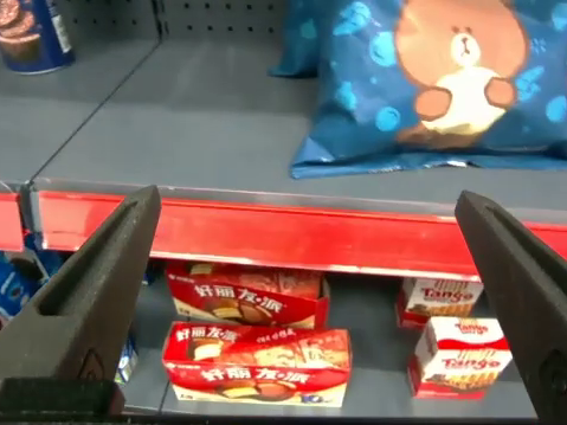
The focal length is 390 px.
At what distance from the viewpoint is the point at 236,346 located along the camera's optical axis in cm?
51.1

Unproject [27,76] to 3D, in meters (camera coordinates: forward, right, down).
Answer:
(0.394, -0.263, -0.140)

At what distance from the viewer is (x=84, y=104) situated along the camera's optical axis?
34.9 cm

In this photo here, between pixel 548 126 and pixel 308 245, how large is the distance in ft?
0.597

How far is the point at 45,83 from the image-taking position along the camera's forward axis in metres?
0.382

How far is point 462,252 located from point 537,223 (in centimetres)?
5.1

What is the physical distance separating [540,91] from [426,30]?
3.45 inches

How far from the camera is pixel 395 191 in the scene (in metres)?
0.266

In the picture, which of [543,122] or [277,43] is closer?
[543,122]

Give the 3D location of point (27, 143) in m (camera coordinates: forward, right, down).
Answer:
(0.301, -0.200, -0.054)

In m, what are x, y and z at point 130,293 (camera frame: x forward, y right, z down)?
(0.099, -0.039, 0.021)

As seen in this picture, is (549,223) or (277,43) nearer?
(549,223)

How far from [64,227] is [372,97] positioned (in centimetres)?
22.3

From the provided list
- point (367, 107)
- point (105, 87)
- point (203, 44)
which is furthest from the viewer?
point (203, 44)

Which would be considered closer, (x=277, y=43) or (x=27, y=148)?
(x=27, y=148)

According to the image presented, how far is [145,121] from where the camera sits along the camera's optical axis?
1.074 ft

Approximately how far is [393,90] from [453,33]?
49 mm

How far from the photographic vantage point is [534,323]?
85 millimetres

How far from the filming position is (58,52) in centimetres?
40.0

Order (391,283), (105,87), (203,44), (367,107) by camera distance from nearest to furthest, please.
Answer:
(367,107) < (105,87) < (203,44) < (391,283)

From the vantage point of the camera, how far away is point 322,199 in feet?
0.848

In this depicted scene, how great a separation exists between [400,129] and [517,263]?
6.90 inches

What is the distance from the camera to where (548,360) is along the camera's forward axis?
8.0cm
